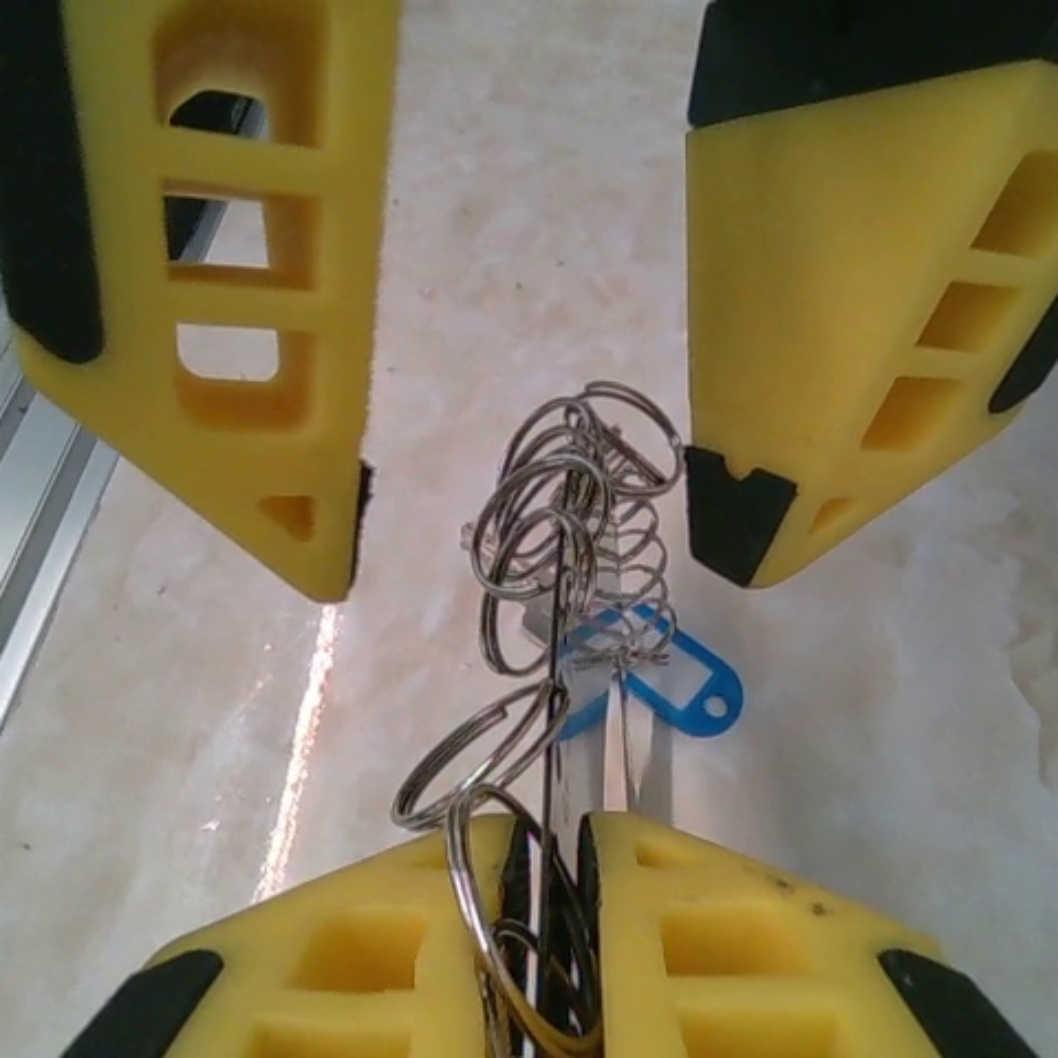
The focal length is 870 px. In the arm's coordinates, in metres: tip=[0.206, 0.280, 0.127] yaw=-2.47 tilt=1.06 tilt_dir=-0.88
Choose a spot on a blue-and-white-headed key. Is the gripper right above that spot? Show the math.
Blue-and-white-headed key: pixel (666, 673)
Spot straight below the gripper: (577, 1000)
Gap right in the picture: about 0.026 m
Gap up in the picture: about 0.076 m
Picture right, in the arm's axes = (cos(yaw), sin(yaw)) = (cos(-2.47), sin(-2.47)) = (-0.783, -0.622)
Picture up, in the arm's axes = (-sin(yaw), cos(yaw)) = (0.622, -0.783)
Move = gap right * picture right + gap up * picture up = 0.026 * (-0.783, -0.622) + 0.076 * (0.622, -0.783) = (0.027, -0.076) m
Goal = tip + move = (0.206, 0.280) + (0.027, -0.076) = (0.233, 0.204) m
Length of the move = sqrt(0.027^2 + (-0.076)^2) = 0.081 m
Lined up (within 0.02 m)? 0.081 >= 0.02, so no
